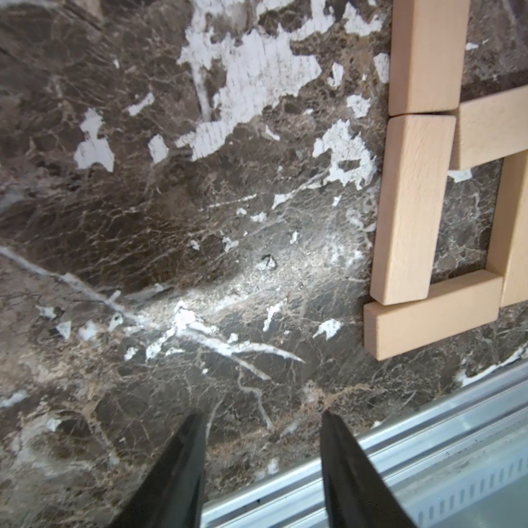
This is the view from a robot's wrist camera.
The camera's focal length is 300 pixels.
Would moving the gripper 0.06 m in its pointing direction leave it still before the bottom block at (460,306)?
a: Yes
b: No
Answer: a
The bottom block at (460,306), left or right of the fingertips, and how much?
a: 0.119 m right
b: 0.119 m left
Answer: a
